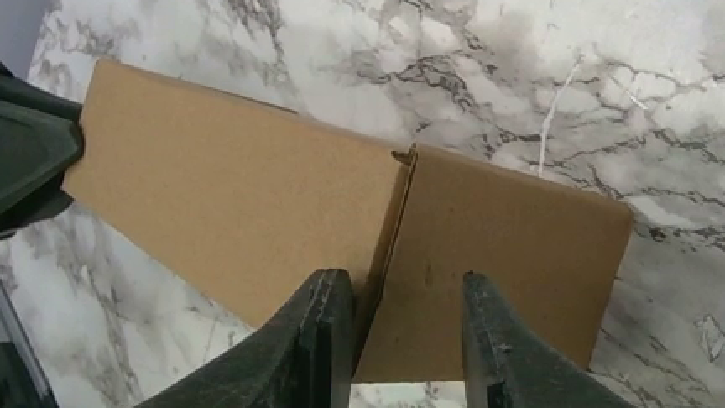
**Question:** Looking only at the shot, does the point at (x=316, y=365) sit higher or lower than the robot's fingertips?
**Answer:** lower

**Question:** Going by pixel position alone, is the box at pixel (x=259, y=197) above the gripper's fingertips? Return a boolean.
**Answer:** true

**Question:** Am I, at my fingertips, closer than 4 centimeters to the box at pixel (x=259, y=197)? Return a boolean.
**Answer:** false

